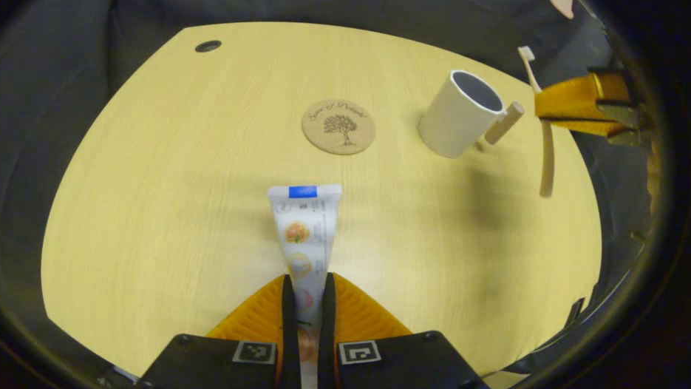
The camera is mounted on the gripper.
additional distance point (141, 248) beyond the toothpaste located at (306, 231): 62 millimeters
additional distance point (230, 216) beyond point (303, 231): 104 millimeters
additional distance point (204, 82) beyond point (163, 282): 110 millimeters
point (375, 293) camera distance: 215 millimeters
depth at point (230, 215): 219 millimeters
point (303, 231) → point (230, 216) length: 142 millimeters
